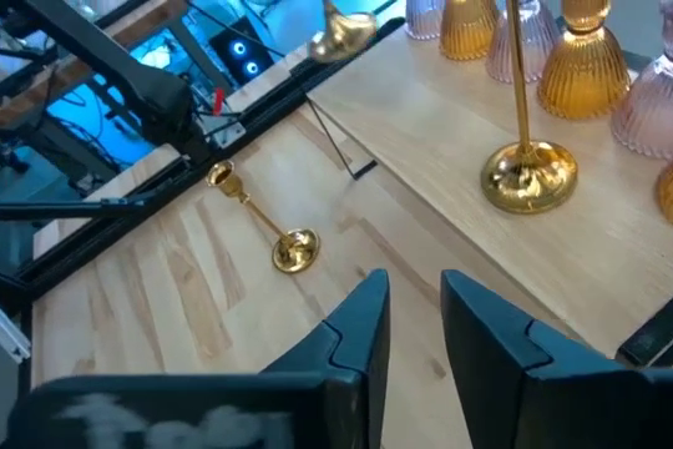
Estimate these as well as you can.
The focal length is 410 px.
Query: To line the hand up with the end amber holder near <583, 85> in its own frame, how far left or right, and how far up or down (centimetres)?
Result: 13.8 cm to the right / 4.6 cm up
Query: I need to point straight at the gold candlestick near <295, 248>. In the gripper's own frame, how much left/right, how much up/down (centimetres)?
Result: 12.4 cm to the left / 15.7 cm down
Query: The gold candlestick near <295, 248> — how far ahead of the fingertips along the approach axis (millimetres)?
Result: 375 mm
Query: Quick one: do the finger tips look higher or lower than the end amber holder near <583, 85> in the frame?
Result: lower
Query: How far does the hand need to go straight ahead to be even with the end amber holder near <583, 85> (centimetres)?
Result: 22.3 cm
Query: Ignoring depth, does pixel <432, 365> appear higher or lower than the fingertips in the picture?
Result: lower
